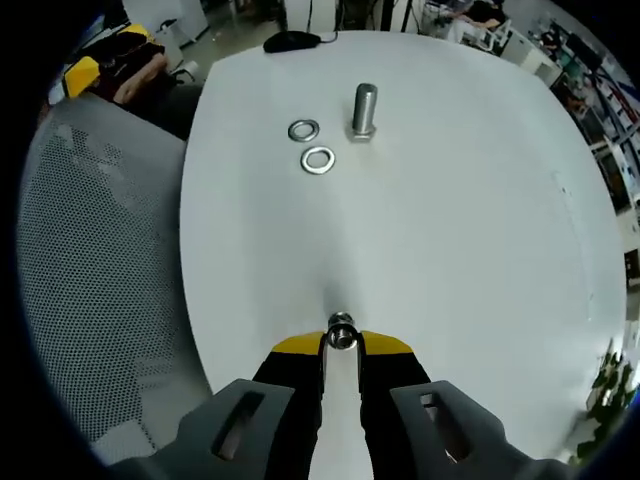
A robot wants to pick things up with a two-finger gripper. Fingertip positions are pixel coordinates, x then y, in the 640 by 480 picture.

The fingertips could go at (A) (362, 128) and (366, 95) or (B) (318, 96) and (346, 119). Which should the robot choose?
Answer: A

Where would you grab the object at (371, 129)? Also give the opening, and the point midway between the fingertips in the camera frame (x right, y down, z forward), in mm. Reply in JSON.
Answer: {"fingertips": [[349, 127], [378, 97]], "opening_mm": 61, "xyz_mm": [29, -126, 178]}

